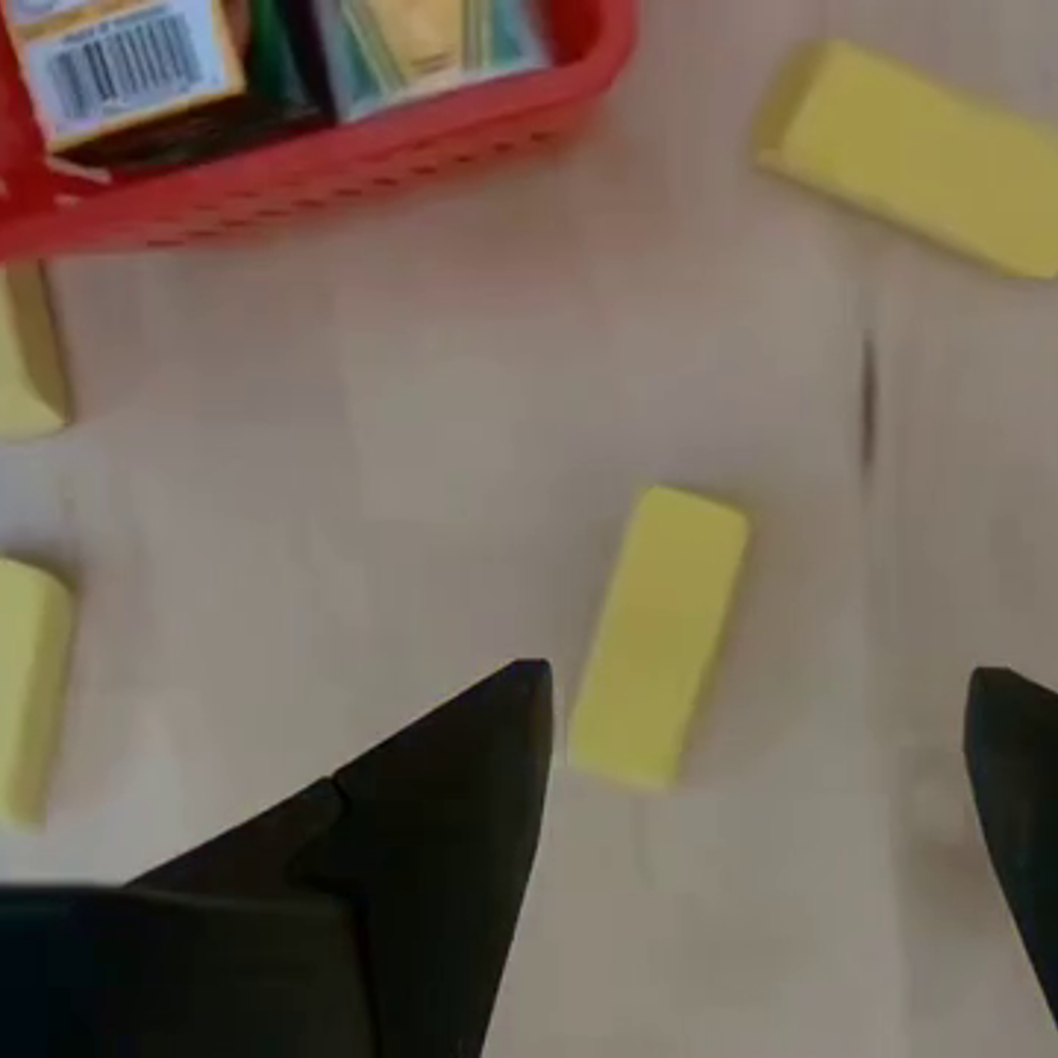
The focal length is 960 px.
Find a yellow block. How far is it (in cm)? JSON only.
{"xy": [659, 636], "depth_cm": 17.7}
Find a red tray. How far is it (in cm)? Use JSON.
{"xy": [218, 133], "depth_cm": 16.7}
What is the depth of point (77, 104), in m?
0.158
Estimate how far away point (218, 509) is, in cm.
19.0
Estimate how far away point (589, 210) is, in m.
0.179
